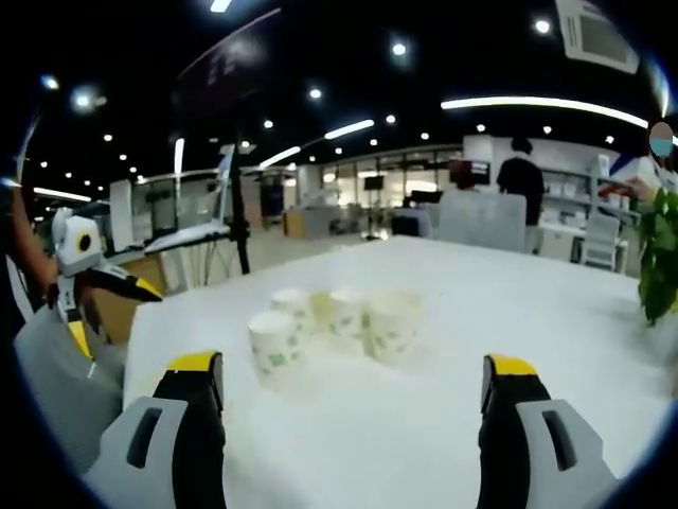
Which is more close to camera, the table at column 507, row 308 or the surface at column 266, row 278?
the table at column 507, row 308
